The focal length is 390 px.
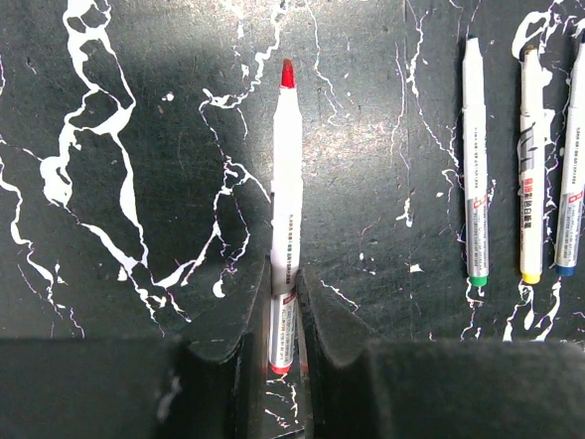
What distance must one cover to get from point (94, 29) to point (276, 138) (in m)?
0.085

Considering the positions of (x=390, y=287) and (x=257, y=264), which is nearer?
(x=257, y=264)

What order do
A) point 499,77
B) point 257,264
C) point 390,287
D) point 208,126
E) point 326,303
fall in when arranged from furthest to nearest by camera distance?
point 390,287 → point 499,77 → point 208,126 → point 257,264 → point 326,303

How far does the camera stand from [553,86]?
19.0cm

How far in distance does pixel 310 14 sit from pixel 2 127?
0.414 feet

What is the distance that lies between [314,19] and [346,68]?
23mm

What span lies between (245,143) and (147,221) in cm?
5.5

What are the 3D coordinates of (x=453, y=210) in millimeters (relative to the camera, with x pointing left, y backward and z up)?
(-84, -204, 5)

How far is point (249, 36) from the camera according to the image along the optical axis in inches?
5.97

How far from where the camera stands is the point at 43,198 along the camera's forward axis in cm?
15.7

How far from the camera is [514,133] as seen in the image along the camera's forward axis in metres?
0.195

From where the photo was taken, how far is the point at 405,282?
21.6cm

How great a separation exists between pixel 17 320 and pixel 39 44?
0.120m

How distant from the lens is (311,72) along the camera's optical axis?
0.162m

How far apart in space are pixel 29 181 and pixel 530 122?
224mm

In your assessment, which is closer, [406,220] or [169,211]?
[169,211]

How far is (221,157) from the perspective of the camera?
0.549ft

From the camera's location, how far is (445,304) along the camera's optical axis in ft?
0.749

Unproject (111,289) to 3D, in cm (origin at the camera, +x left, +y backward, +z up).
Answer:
(8.4, -17.9, -3.2)

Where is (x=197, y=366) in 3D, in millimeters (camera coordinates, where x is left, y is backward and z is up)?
(11, -43, -16)

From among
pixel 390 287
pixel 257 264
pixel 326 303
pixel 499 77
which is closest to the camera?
pixel 326 303

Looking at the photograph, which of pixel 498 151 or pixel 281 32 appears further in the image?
pixel 498 151

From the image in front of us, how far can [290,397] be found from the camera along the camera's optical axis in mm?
230
